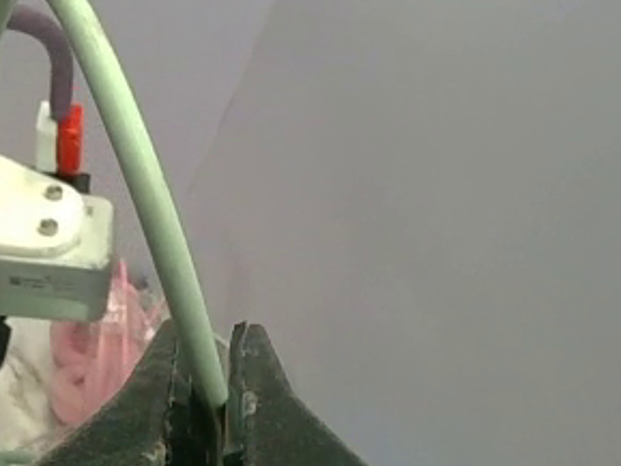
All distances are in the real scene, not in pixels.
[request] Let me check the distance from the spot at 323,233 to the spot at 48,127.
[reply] 24.6 in
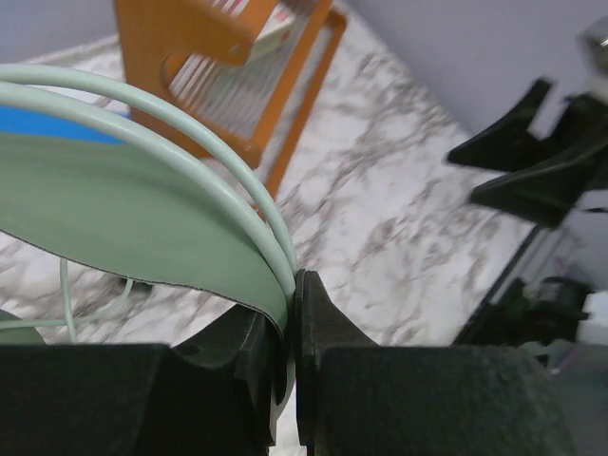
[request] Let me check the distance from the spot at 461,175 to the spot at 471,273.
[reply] 8.0 in
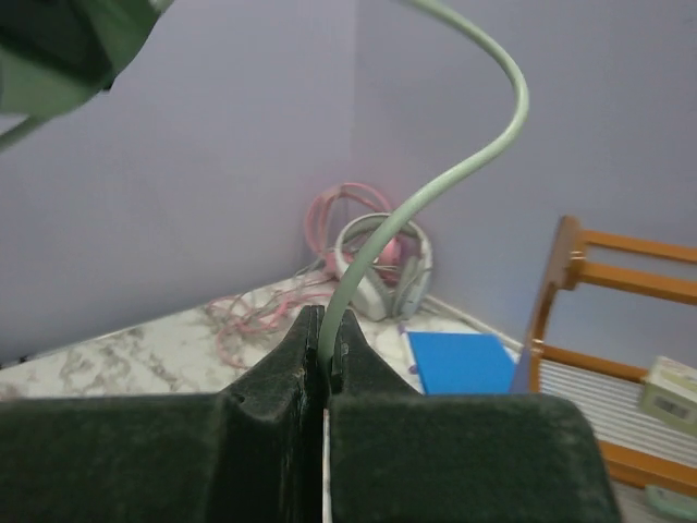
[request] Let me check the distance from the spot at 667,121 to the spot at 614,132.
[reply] 2.3 in
